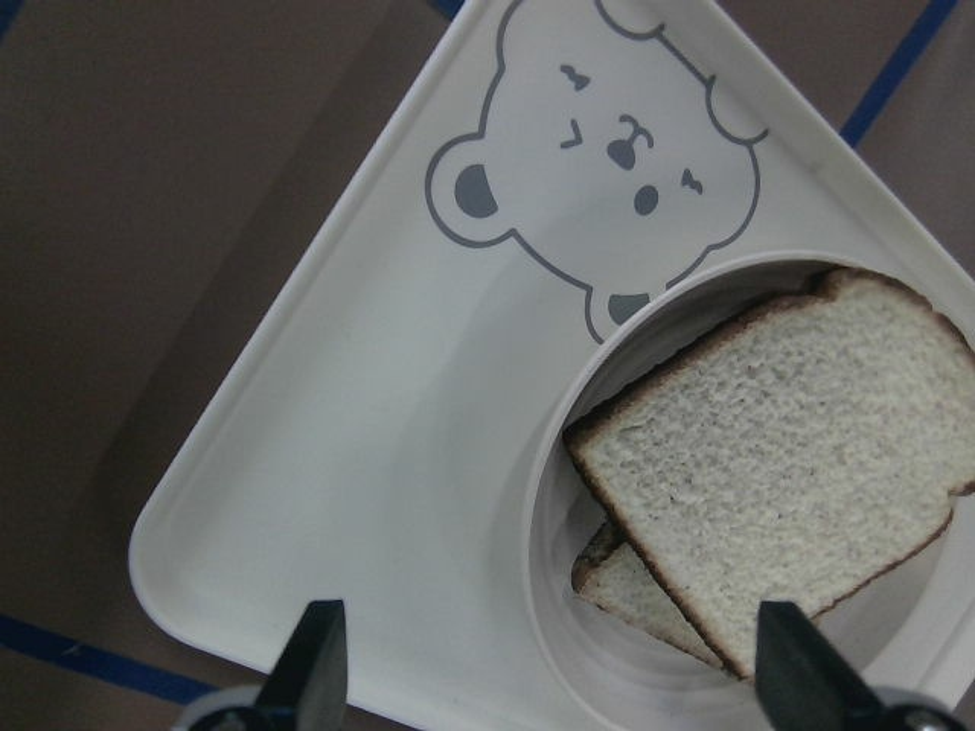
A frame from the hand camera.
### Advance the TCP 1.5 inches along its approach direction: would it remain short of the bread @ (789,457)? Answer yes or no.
Yes.

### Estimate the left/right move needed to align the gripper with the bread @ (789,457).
Right 92 millimetres.

